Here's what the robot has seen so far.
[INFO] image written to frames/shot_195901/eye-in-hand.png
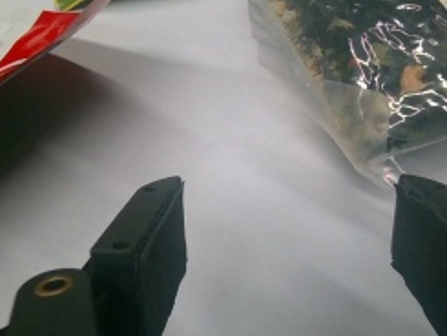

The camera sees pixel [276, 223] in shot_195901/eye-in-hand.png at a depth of 142 mm.
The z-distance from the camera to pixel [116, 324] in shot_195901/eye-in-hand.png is 70 mm.
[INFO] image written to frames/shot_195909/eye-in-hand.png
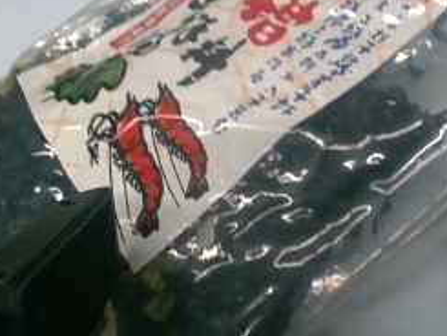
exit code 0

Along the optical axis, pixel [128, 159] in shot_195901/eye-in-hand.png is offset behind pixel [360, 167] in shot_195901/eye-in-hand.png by 36 mm.
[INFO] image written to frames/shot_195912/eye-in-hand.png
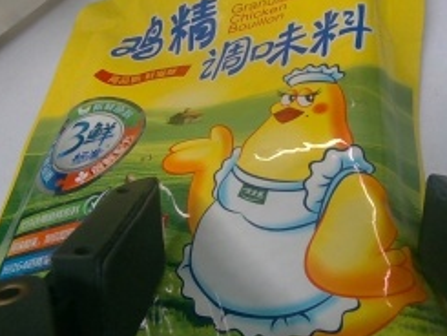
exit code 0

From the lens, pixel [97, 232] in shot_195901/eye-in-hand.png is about 154 mm away.
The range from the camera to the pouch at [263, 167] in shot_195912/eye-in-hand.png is 104 mm.
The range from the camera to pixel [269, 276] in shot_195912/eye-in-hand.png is 89 mm.
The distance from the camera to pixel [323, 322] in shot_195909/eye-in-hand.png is 104 mm.
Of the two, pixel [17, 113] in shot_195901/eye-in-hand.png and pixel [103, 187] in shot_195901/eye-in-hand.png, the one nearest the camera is pixel [103, 187] in shot_195901/eye-in-hand.png.
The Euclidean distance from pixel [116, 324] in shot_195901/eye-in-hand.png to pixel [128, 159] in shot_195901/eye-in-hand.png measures 112 mm.
